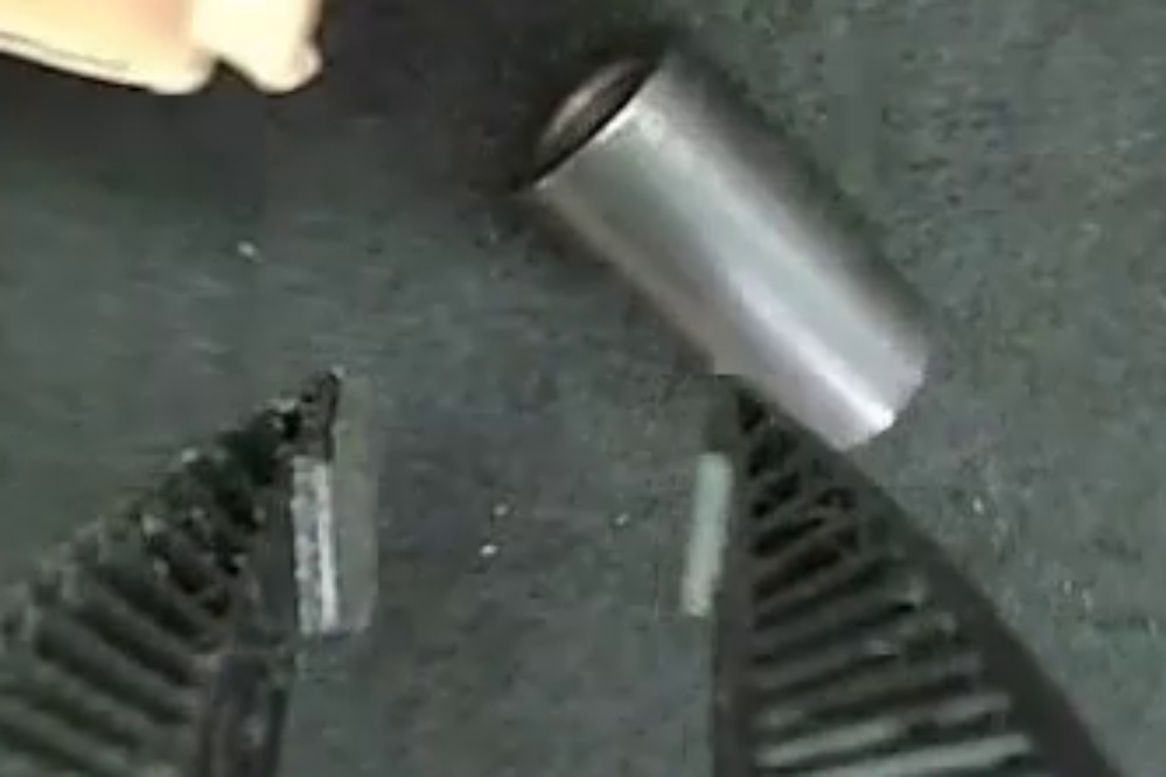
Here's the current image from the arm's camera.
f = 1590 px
- Teleop here, how wide is the sleeve at pixel 733,246 so I can set the jaws, in cm? Roughly is fine. Just the number.
= 2
- Depth of the sleeve at pixel 733,246 from the viewer, in cm? Roughly is fine. Just the number.
= 13
- What's the overall length of the sleeve at pixel 733,246, in cm? Roughly is fine. Just the number.
= 4
